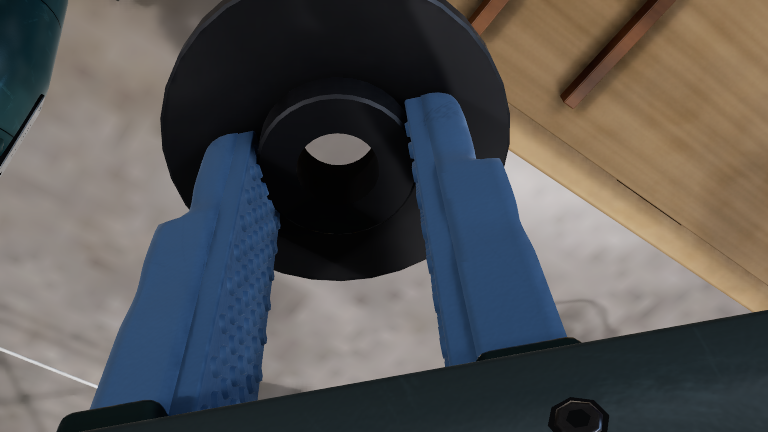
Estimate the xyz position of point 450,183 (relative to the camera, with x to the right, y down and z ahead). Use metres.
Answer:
(0.010, -0.005, 0.114)

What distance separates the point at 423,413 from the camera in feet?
0.206

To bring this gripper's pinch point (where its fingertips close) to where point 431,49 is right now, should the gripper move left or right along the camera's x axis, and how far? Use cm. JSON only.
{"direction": "right", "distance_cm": 1.8}

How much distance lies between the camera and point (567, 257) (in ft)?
4.956

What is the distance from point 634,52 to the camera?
0.395m

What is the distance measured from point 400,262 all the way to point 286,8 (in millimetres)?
64

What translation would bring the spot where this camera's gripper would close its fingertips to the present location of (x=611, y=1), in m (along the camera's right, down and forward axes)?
(0.127, -0.099, 0.226)

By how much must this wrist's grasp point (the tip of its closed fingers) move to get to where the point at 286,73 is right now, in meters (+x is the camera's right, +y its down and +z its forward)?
(-0.010, -0.015, -0.011)

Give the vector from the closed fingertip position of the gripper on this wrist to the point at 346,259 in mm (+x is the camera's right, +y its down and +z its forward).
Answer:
(1, 23, 15)

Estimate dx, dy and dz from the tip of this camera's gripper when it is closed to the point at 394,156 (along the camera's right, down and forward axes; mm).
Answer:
(11, 1, -9)

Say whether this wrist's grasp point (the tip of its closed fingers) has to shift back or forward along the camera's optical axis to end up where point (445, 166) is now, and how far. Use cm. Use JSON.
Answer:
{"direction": "back", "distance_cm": 3.3}

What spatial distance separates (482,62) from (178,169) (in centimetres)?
6.6

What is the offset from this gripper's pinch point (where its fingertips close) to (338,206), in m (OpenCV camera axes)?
(0.000, 0.011, -0.004)

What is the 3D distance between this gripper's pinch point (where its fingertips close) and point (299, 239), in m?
0.023

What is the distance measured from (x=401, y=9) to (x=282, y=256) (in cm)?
6.2

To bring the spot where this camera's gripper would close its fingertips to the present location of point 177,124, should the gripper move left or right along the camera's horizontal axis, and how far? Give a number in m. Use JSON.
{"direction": "left", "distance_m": 0.032}

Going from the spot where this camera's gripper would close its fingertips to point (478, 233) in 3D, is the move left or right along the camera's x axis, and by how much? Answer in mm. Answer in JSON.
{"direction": "right", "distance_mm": 23}

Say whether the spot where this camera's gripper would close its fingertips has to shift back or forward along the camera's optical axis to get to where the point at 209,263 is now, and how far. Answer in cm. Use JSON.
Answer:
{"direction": "back", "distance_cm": 4.1}

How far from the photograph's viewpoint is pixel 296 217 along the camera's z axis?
14.9cm

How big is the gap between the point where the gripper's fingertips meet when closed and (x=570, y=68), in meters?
0.278
